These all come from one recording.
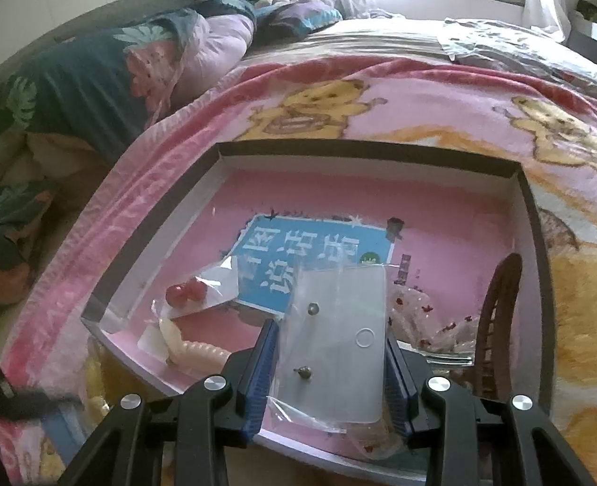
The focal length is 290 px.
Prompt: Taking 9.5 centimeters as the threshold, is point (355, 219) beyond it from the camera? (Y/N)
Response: Y.

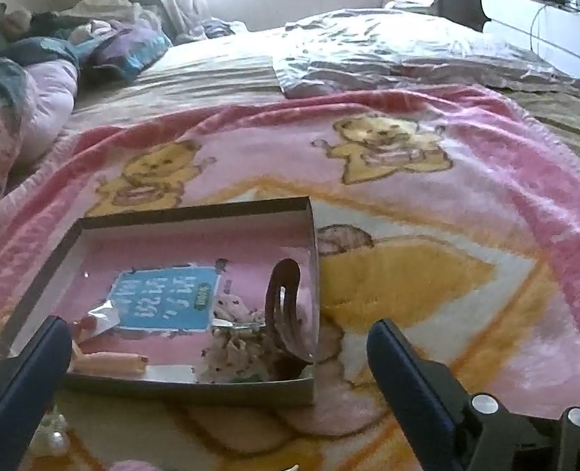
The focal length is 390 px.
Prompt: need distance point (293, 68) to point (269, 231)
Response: 65.7 centimeters.

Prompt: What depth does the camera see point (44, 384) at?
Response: 8.5 centimeters.

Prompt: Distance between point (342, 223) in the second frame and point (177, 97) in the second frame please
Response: 69.5 centimeters.

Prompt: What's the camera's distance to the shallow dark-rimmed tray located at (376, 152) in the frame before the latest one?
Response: 23.2 centimeters.

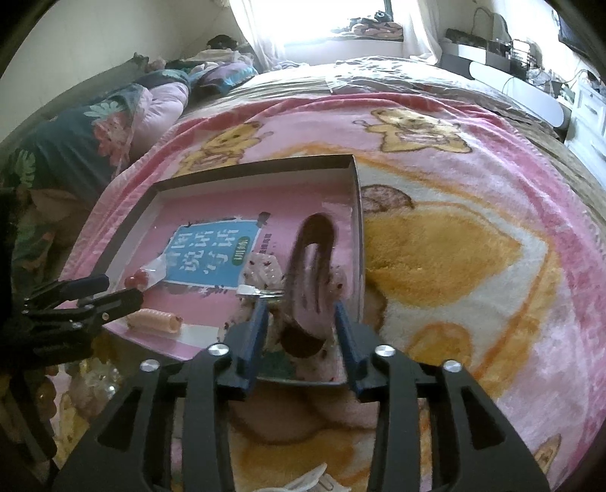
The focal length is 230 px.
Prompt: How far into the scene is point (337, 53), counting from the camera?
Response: 181.1 centimeters.

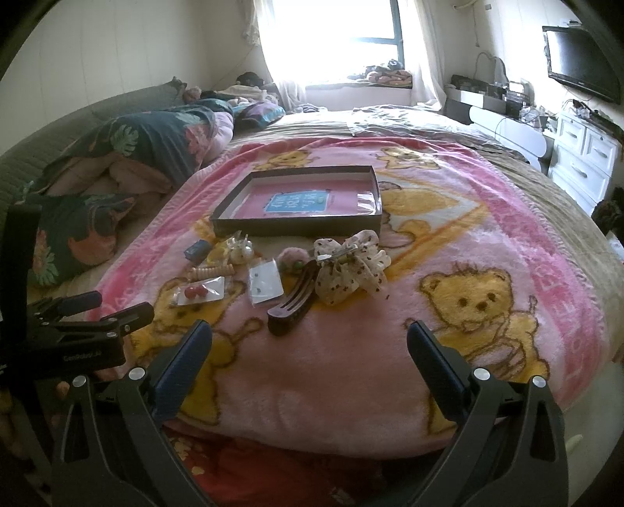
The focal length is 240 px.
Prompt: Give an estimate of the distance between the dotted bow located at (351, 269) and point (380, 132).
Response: 80.5 centimeters.

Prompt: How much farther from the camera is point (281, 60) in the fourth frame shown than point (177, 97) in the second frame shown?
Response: 115.5 centimeters.

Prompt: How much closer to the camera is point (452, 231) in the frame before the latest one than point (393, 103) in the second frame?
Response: 47.5 centimeters.

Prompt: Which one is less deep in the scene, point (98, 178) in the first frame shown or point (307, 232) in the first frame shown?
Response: Point (307, 232) in the first frame shown.

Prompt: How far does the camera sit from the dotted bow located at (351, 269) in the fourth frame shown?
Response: 25.4 centimeters.

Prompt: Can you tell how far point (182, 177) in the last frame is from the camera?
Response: 61.2 centimeters.

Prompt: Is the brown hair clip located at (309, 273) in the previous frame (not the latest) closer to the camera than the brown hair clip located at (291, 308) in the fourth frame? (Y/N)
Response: Y.

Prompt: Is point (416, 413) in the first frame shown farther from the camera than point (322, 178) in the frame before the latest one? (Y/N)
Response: N.

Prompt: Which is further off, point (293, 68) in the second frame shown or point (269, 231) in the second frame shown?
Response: Point (293, 68) in the second frame shown.

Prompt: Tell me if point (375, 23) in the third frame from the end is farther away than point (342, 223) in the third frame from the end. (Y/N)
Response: Y.

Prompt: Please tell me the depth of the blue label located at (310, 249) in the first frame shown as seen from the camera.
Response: 20.9 centimeters.

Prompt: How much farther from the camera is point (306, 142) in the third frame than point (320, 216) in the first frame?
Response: 12.3 centimeters.

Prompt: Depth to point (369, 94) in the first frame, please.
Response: 38.7 centimeters.

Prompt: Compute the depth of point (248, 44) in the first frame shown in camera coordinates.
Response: 79.8 centimeters.

